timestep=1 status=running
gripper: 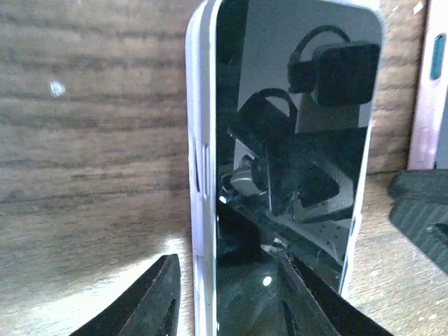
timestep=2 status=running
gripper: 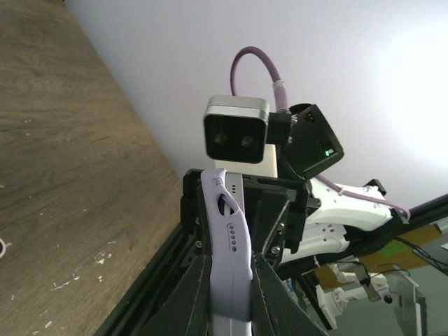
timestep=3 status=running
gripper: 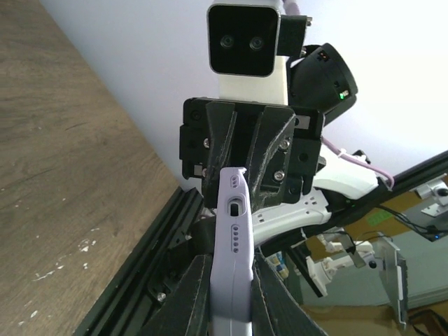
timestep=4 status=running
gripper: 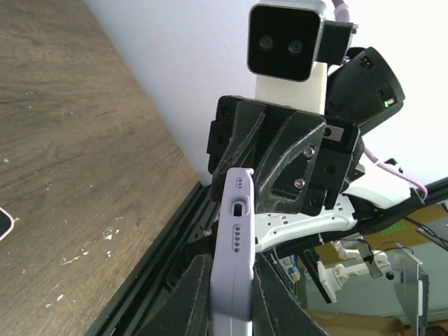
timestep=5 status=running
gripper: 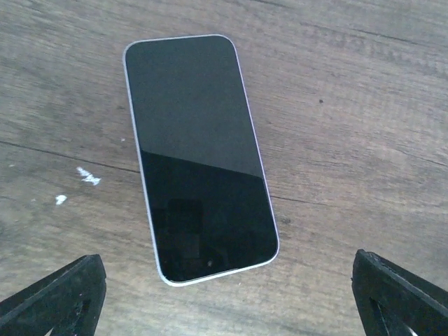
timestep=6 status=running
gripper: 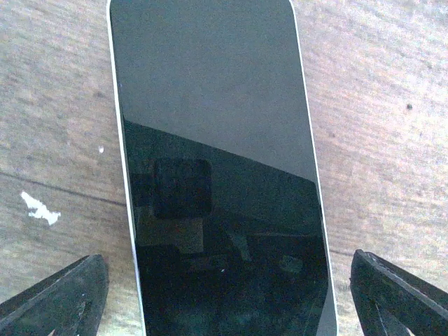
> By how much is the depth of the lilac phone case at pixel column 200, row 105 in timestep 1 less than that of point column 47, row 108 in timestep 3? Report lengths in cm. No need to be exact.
41
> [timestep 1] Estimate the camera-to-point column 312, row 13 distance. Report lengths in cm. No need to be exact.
9
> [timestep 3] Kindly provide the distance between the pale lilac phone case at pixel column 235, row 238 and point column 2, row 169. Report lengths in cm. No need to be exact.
43
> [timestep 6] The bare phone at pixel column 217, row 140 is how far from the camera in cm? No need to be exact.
10
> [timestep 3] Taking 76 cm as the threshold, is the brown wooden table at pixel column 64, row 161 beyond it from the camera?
Nope
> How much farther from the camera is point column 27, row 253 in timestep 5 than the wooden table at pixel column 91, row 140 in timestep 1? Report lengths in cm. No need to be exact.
6
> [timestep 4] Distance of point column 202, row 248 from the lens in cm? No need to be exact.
53
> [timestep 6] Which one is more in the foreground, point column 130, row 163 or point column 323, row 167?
point column 130, row 163
